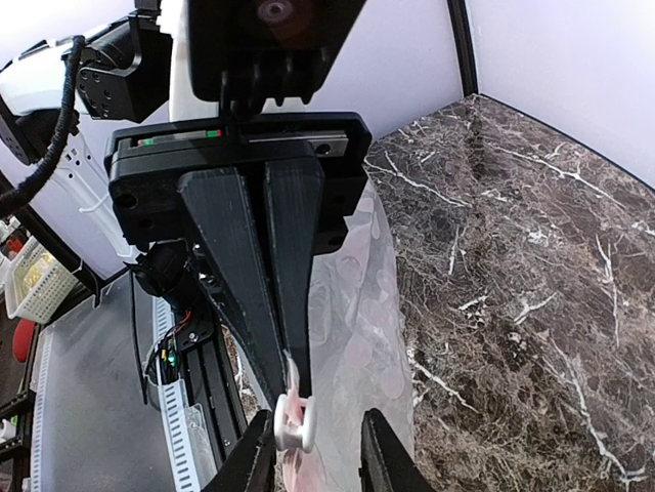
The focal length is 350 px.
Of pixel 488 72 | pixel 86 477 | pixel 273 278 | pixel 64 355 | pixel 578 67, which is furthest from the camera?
pixel 488 72

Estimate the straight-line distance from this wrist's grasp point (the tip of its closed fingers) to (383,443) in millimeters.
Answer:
26

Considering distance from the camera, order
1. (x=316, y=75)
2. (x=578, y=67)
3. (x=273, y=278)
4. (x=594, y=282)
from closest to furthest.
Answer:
(x=316, y=75), (x=273, y=278), (x=594, y=282), (x=578, y=67)

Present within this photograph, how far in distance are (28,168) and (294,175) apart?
2.292 feet

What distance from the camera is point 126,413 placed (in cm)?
45.2

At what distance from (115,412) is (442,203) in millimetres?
627

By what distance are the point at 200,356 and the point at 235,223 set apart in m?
0.450

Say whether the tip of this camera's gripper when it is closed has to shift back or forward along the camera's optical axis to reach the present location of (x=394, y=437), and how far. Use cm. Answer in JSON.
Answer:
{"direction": "back", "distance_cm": 1.9}

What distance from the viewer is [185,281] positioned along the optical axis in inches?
20.58

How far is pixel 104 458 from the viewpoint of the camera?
1.323 feet

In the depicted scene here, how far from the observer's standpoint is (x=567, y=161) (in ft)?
1.606

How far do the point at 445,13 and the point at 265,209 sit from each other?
0.793m

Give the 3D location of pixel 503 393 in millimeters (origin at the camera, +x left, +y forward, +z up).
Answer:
(-198, 317, -156)

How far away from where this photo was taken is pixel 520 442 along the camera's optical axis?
27.6 cm

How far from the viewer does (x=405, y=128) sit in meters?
0.705

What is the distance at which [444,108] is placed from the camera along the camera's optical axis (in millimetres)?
717

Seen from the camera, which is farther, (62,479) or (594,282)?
(62,479)

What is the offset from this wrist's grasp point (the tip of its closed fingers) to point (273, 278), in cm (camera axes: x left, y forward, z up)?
(1.4, 1.1, 4.2)

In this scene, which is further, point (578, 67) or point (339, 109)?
point (339, 109)

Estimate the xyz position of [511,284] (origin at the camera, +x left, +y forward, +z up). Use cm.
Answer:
(-24.4, 39.7, -4.8)

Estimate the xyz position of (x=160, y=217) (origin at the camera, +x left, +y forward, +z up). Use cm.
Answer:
(5.7, 11.9, 1.0)

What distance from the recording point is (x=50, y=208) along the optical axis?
57.1cm

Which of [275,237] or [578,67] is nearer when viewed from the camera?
[275,237]

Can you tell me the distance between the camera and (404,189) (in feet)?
1.904

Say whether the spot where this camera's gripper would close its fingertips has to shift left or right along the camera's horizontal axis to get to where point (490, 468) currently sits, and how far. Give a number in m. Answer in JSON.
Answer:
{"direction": "right", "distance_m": 0.171}

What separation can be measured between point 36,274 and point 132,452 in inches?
24.84
